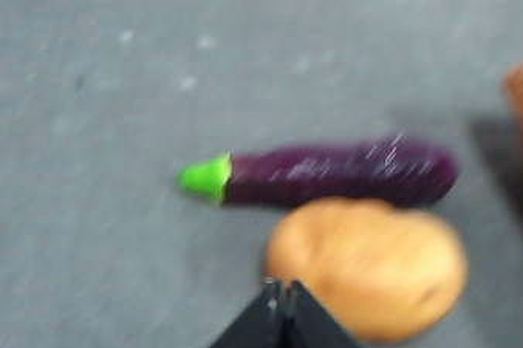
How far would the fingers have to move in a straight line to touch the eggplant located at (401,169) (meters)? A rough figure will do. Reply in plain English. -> The eggplant located at (401,169) is located 0.29 m from the end effector's fingertips.
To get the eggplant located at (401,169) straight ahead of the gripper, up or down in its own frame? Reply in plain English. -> To aim directly at the eggplant located at (401,169), the end effector must shift, in its own frame, down.
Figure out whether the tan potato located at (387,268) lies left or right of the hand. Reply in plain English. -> The side of the gripper that the tan potato located at (387,268) is on is the right.
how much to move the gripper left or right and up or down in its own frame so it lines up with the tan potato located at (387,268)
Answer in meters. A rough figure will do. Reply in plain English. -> To center the tan potato located at (387,268) on the tool axis, the gripper moves 0.05 m to the right and 0.08 m down.
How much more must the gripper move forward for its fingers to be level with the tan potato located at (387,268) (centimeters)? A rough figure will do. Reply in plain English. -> Projected onto the approach axis, the distance from the fingertips to the tan potato located at (387,268) comes to 16 cm.
